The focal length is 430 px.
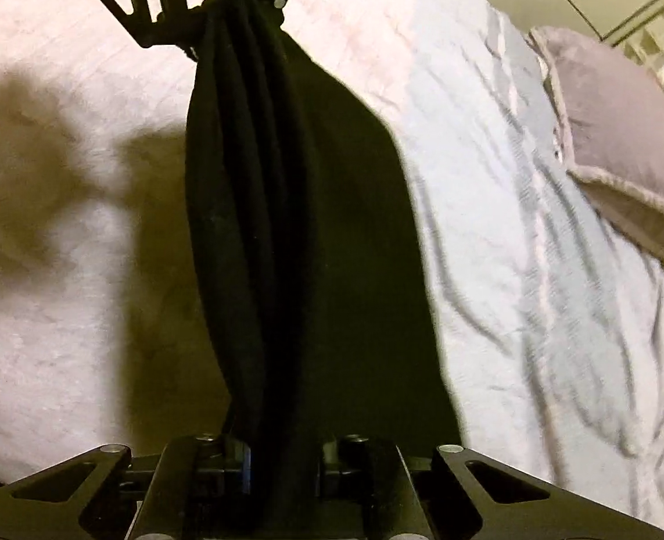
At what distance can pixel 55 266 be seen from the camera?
21.1cm

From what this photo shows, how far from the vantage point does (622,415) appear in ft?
1.58

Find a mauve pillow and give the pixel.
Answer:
(625, 128)

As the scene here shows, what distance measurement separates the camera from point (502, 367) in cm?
37.3

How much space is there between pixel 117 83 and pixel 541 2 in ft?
6.51

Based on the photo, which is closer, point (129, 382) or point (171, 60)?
point (129, 382)

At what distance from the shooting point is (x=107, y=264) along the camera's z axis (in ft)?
0.75

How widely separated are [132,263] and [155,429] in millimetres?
100

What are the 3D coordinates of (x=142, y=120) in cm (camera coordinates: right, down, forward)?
(-13.6, -11.5, 28.4)

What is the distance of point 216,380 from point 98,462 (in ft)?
0.55

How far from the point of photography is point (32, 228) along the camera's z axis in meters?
0.21

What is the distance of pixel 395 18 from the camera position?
0.62 meters

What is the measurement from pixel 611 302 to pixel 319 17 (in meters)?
0.59

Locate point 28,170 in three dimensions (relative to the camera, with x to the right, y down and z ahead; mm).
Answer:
(-193, -71, 223)

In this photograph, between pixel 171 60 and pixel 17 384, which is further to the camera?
pixel 171 60

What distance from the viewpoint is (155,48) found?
324mm

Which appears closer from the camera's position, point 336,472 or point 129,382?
point 336,472

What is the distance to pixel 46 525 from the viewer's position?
0.05 m
